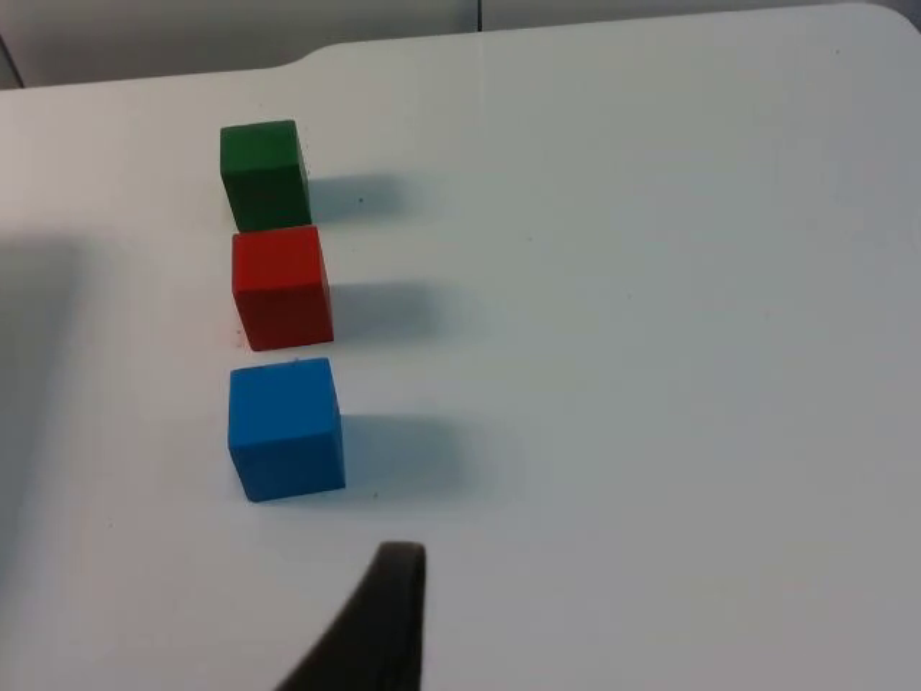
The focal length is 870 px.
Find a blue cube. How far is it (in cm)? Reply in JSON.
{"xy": [287, 428], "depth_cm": 41.1}
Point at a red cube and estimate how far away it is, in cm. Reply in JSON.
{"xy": [284, 305], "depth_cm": 48.6}
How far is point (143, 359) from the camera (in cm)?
51.1
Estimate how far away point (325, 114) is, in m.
0.663
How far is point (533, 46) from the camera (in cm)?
71.3
